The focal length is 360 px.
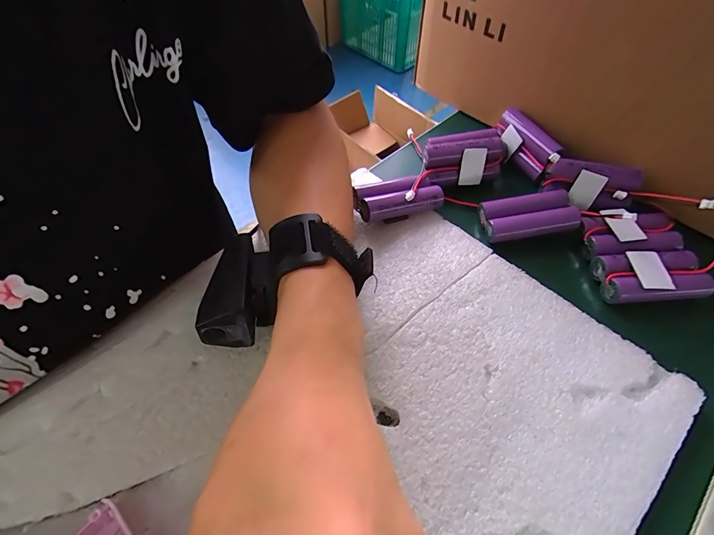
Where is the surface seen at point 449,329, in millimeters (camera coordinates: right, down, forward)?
(59, 39, 227)

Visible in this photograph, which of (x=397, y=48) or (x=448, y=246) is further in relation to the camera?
(x=397, y=48)

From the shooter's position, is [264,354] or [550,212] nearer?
[264,354]

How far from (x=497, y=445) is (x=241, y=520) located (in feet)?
0.444

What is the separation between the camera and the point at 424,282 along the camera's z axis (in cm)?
24.7

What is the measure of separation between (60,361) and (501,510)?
24.5cm

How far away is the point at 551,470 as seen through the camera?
18.2 cm

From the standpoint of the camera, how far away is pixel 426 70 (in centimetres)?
38.3

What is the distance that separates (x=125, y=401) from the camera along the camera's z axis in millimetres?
195

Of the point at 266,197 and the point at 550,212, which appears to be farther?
the point at 550,212

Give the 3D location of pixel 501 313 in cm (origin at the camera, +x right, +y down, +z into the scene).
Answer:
(9.4, 3.0, 23.3)

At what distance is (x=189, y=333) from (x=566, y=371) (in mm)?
230

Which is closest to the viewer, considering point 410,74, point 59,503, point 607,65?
point 59,503

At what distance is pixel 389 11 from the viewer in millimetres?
1640

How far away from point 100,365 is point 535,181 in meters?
0.349

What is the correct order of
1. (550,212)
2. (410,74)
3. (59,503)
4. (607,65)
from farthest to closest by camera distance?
(410,74), (550,212), (607,65), (59,503)

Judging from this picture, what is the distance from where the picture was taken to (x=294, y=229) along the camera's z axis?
7.76 inches

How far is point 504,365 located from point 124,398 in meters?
0.216

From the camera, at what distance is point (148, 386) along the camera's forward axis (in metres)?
0.202

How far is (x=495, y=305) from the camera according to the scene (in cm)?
23.6

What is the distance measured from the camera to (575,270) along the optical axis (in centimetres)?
27.4

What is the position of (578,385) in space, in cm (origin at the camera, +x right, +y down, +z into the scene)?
(12.7, 6.8, 20.6)

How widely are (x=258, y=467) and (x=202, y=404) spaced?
0.095 m
